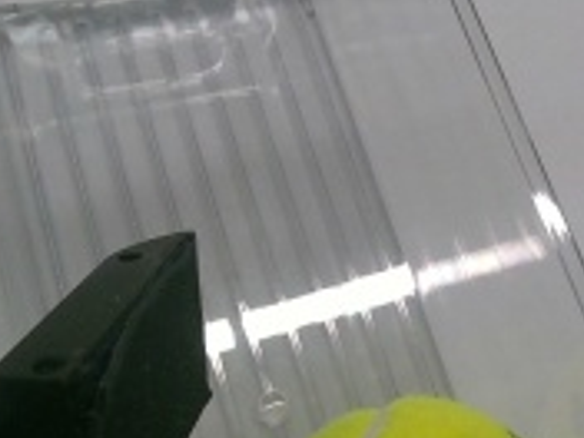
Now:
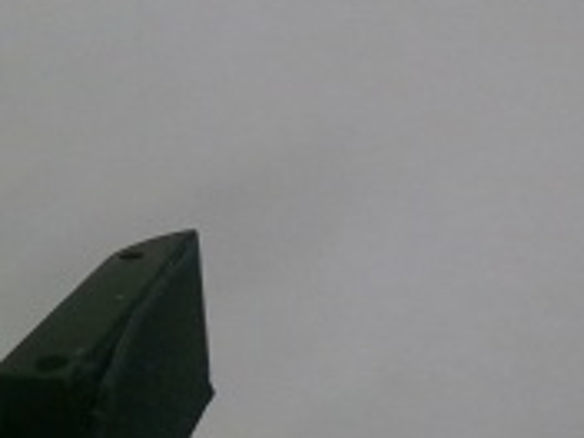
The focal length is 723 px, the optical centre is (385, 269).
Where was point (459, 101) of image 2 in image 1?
out of view
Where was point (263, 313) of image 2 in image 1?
out of view
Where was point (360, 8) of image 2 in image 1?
out of view
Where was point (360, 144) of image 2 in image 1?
out of view
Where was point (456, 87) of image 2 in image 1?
out of view
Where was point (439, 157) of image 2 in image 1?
out of view
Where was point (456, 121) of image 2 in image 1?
out of view
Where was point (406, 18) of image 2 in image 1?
out of view
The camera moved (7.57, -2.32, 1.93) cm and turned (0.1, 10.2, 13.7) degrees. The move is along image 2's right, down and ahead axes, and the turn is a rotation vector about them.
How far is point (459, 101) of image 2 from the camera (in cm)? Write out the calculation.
Same point in image 1: out of view, so can't triangulate
Estimated depth ≈ 26.5 cm
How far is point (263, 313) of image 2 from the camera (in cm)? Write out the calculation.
Same point in image 1: out of view, so can't triangulate
Estimated depth ≈ 21.1 cm
